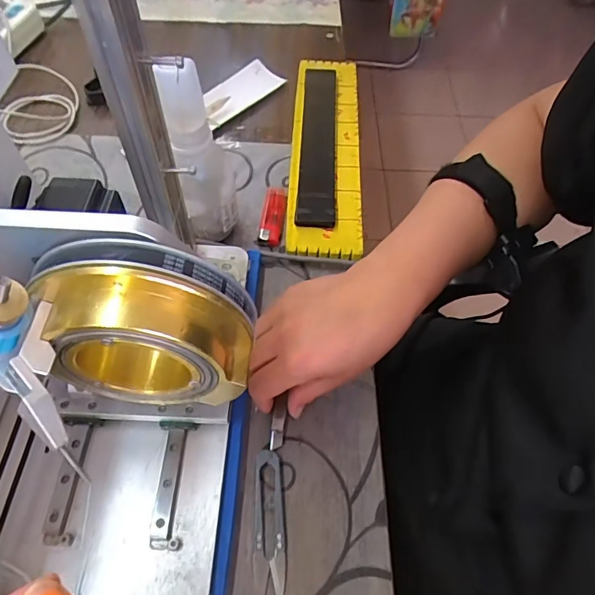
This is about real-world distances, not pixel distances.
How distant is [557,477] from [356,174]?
1.275ft

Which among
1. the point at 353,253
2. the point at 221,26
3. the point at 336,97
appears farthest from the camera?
the point at 221,26

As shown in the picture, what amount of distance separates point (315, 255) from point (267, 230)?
0.186 ft

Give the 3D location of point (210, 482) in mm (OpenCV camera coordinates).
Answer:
(-63, 134, 333)

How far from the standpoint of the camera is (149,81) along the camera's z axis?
0.289 meters

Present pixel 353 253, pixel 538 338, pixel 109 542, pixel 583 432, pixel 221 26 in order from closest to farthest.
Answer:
pixel 583 432 → pixel 538 338 → pixel 109 542 → pixel 353 253 → pixel 221 26

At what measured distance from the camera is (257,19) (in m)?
0.685

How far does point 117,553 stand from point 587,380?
0.991ft

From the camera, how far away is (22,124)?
0.554 meters

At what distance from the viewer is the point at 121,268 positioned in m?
0.210

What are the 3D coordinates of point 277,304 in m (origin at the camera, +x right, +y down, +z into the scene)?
(-0.015, 0.005, 0.343)

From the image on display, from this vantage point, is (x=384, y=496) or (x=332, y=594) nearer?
(x=332, y=594)

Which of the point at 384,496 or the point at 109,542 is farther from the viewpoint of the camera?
the point at 384,496

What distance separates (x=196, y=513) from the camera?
321 mm

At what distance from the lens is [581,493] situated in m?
0.197

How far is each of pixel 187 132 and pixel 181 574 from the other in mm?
327

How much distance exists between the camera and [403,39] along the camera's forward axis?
1.577 m

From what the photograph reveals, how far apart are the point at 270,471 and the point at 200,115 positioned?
290mm

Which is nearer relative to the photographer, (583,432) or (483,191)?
(583,432)

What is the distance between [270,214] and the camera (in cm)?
49.5

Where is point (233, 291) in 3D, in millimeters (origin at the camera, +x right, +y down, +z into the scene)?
(-34, -3, 243)

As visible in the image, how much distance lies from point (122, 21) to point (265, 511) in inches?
13.00

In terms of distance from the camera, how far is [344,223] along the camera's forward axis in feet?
1.590
